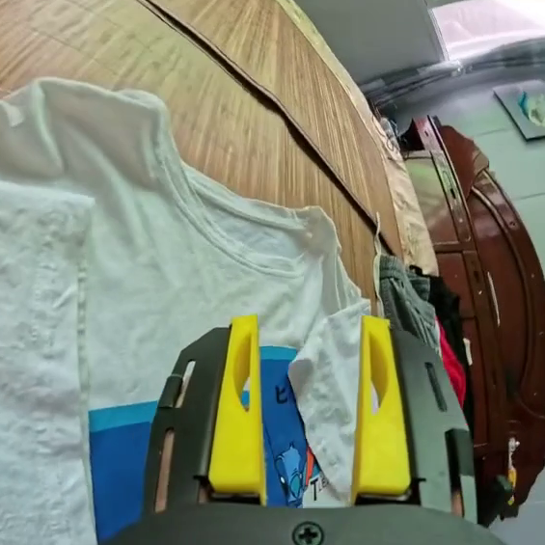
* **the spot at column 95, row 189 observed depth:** 8.0 inches.
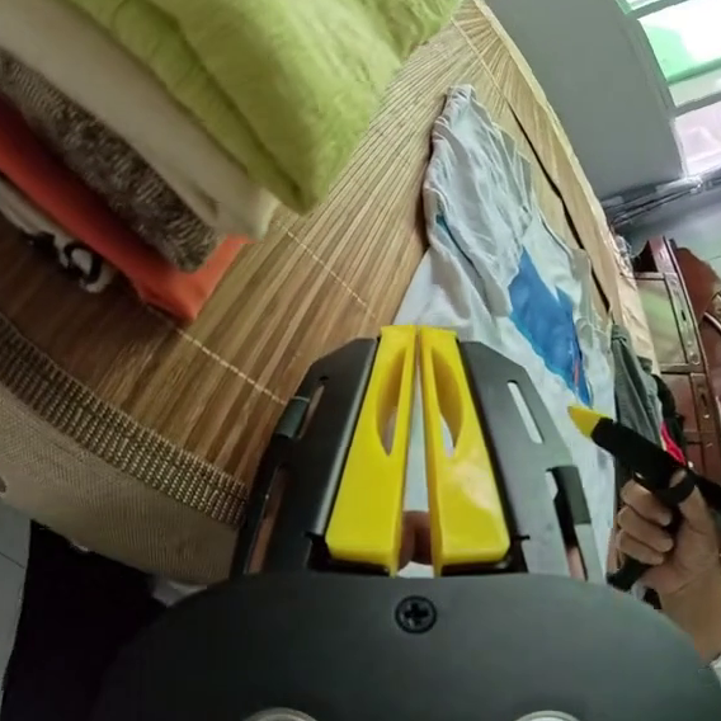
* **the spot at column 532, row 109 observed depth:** 44.2 inches.
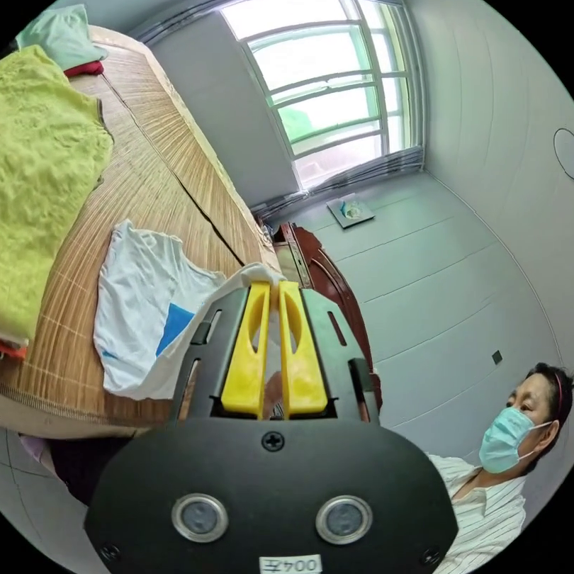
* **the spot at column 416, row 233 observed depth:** 118.8 inches.
